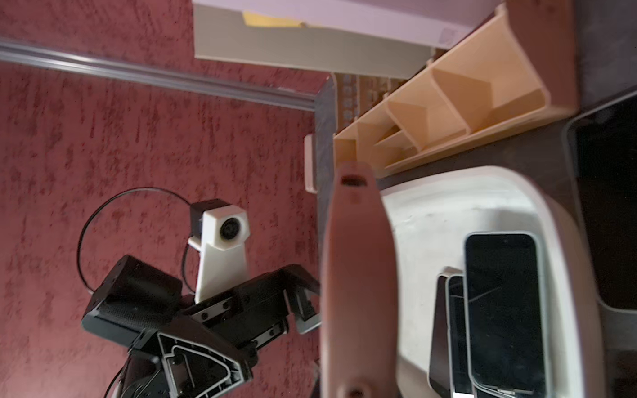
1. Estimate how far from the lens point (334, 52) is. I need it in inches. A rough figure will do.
12 inches.
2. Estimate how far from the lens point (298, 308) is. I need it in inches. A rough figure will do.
12 inches.
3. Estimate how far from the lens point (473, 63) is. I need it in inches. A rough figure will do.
11 inches.
